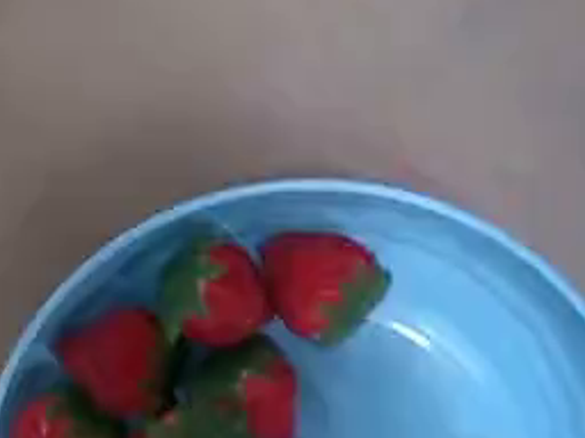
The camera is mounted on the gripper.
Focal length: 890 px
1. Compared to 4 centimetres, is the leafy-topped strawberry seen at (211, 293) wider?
no
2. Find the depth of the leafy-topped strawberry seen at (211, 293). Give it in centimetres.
23.8 centimetres
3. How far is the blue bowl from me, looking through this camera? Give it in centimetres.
27.1 centimetres
